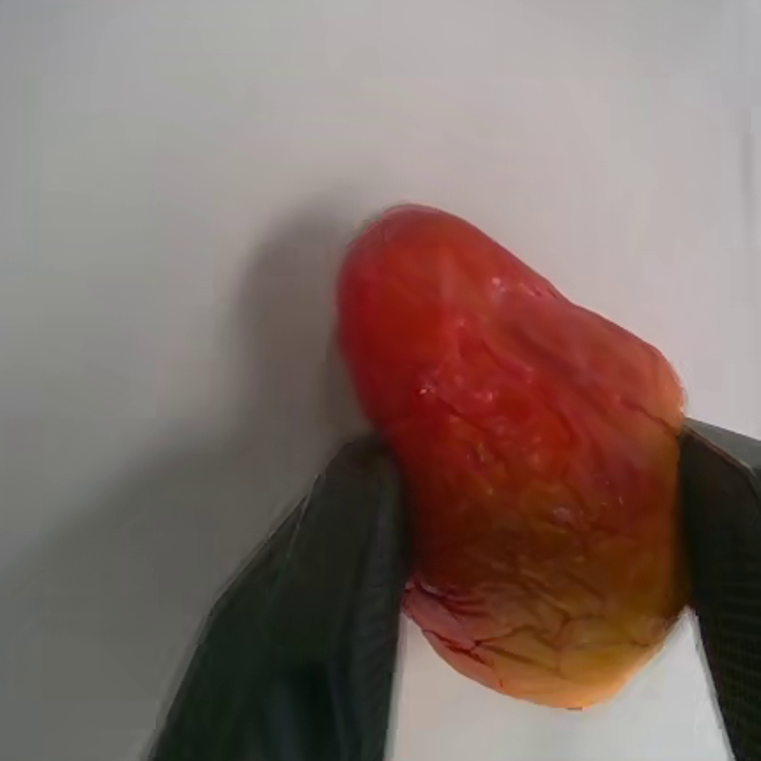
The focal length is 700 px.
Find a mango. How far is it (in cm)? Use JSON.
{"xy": [522, 468], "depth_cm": 8.0}
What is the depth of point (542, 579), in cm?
8.1
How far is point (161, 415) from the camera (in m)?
0.079
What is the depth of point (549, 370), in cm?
8.2
